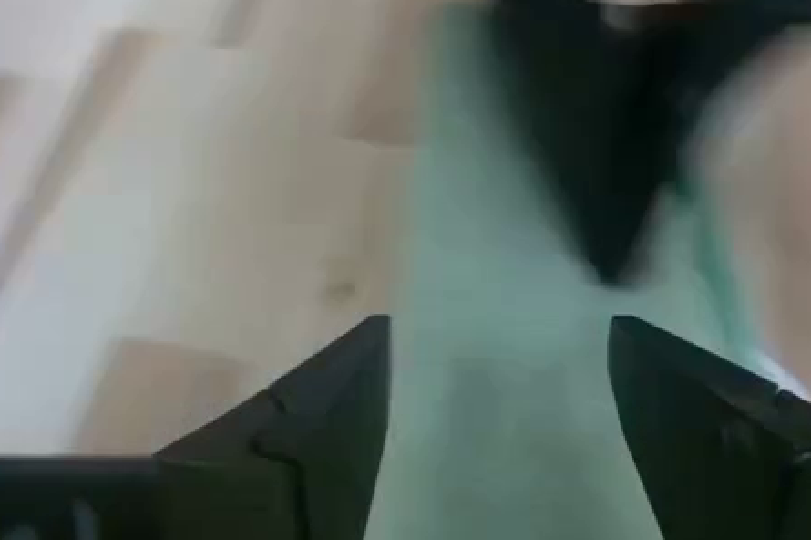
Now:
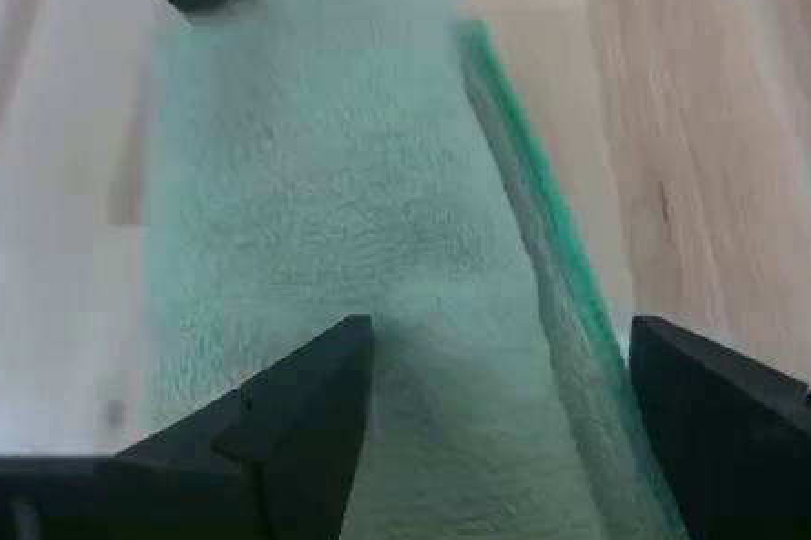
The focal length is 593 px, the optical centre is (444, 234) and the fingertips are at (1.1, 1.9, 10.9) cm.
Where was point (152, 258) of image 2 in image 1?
[391, 176]
